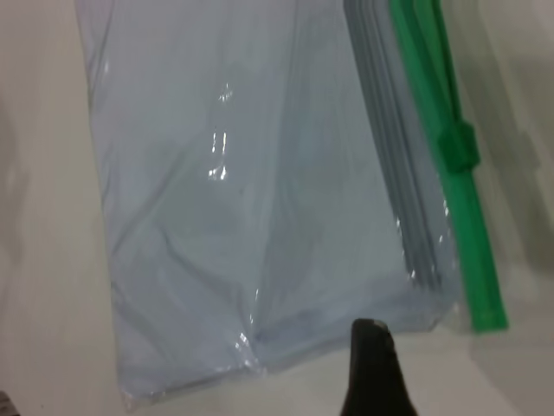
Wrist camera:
**Question:** Please report the distance between the lens and the surface at <236, 224>. Report lengths in inches.
**Answer:** 9.3

**Question:** Of the surface at <133, 386> and the surface at <434, 117>, which lies nearer to the camera?
**Answer:** surface at <434, 117>

**Question:** please estimate depth for the surface at <119, 67>
Report lengths in inches.
**Answer:** 12.3

**Question:** How far does the camera sit from the surface at <132, 120>? Report lengths in inches.
**Answer:** 11.8

**Question:** what is distance between the surface at <293, 144> and the surface at <236, 224>
Report lengths in inches.
**Answer:** 1.9

**Question:** Estimate the true distance between the surface at <434, 117> and the surface at <132, 120>. Report lengths in inches.
**Answer:** 7.9

**Question:** What's the depth of the surface at <258, 280> in this frame? Report lengths in inches.
**Answer:** 8.9

